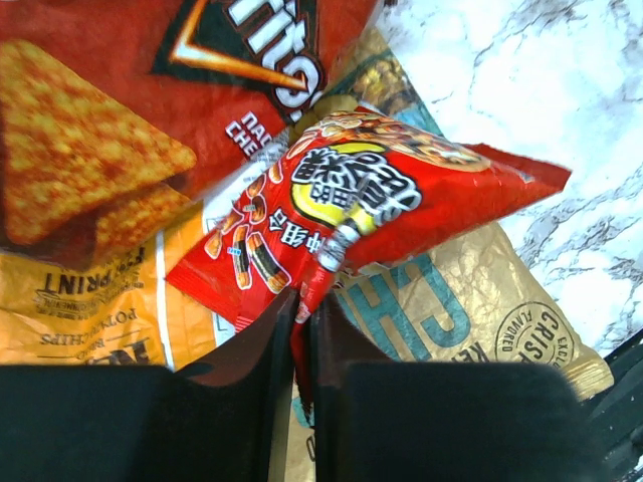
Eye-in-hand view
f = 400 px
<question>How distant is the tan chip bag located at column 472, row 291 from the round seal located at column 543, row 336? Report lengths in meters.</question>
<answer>Straight line: 0.044 meters.</answer>
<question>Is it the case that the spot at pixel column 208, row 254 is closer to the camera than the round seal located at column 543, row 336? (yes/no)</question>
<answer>Yes</answer>
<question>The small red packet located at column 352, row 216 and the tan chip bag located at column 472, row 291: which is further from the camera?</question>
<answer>Probably the tan chip bag.</answer>
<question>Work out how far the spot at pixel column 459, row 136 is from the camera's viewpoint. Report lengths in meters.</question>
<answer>It's about 0.245 meters away.</answer>
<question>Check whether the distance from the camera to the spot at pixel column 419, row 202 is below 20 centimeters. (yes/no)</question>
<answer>Yes</answer>
